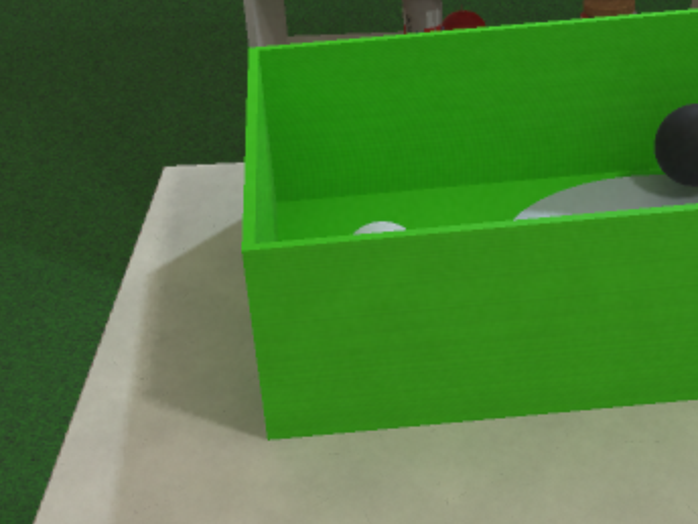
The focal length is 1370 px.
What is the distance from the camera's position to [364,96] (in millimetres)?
984

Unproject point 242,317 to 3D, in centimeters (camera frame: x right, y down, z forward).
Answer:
(-6.8, 3.6, 88.3)

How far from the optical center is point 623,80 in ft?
3.238

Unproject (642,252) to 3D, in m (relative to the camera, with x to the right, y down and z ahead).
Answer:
(0.154, -0.005, 0.718)

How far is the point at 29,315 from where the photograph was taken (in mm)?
2168

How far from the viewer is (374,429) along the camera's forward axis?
30.07 inches

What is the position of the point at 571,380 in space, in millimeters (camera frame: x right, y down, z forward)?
(123, 66, 755)

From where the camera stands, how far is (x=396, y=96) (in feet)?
3.231

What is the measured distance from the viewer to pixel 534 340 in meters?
0.741

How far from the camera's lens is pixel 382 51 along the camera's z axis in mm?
968

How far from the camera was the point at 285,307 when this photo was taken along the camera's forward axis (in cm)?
72.3

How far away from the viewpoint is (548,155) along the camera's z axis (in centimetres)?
101.2
